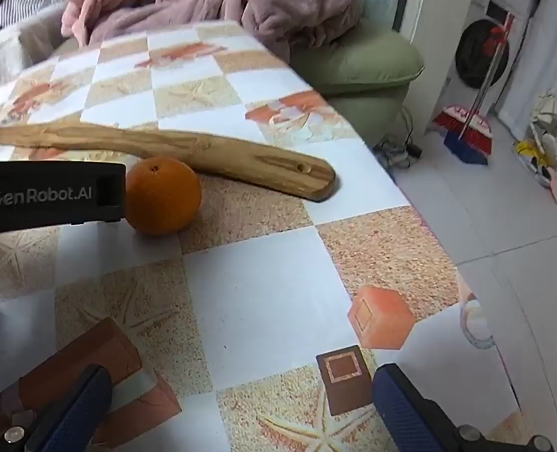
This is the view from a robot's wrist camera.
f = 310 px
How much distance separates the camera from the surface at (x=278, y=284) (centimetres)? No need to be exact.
14 cm

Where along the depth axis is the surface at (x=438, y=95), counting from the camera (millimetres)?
1052 mm

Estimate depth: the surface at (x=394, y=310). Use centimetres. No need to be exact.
14 cm

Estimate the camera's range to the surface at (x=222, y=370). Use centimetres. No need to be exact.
12 cm

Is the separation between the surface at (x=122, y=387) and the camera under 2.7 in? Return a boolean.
False

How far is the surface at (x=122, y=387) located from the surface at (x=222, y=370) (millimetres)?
45 mm

